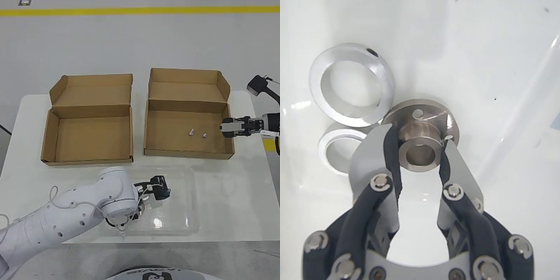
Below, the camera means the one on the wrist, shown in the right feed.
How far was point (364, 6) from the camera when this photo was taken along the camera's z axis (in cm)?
10.2

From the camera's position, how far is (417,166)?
0.453 ft

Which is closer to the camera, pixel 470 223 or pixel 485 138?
pixel 470 223

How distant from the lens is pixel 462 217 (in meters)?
0.08

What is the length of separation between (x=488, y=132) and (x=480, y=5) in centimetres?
8.6

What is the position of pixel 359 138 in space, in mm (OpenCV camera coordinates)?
(-44, -1, 136)

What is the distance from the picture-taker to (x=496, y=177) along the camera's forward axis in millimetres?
183

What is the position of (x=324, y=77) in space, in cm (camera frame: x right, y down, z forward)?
(-5.8, -3.8, 11.1)

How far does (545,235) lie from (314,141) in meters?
0.32

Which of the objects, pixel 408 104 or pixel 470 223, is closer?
pixel 470 223

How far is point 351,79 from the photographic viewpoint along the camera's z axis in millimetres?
122

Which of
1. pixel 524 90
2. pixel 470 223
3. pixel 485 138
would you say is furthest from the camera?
pixel 485 138

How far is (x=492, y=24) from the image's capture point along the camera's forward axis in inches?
4.29

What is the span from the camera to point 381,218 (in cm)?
8.5

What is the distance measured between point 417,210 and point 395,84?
13.8cm

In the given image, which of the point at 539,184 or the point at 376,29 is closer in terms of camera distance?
the point at 376,29

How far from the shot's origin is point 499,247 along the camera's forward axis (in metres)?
0.07

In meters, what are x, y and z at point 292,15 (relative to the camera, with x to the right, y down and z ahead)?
(-0.073, -0.070, 0.101)

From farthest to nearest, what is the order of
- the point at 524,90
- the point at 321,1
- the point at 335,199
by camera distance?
the point at 335,199 > the point at 524,90 > the point at 321,1

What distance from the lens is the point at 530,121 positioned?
5.84 inches

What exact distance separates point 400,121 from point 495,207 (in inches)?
6.23

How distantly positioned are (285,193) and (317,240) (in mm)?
145

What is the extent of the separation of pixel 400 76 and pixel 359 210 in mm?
85
